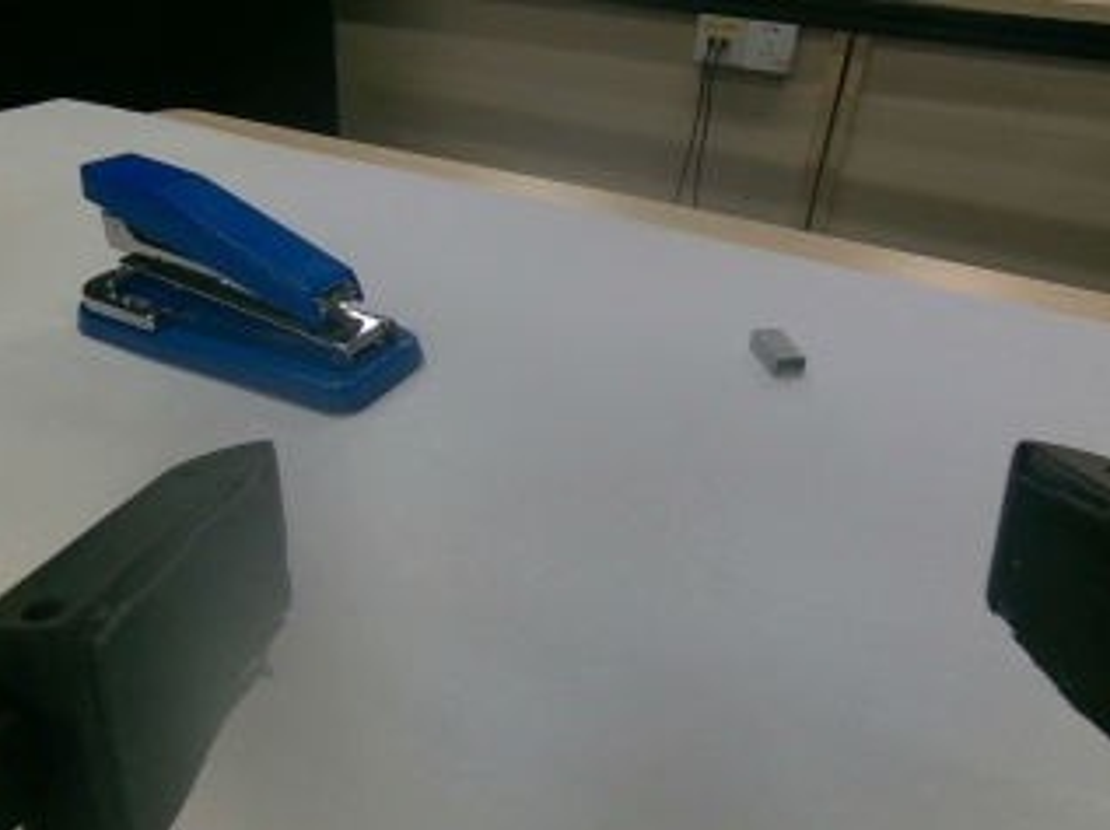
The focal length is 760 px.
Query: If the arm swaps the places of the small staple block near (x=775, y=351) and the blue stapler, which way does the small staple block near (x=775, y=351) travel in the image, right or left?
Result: left
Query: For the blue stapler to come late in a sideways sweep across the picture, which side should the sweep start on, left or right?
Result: right
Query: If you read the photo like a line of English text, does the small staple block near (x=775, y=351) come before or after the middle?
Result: after
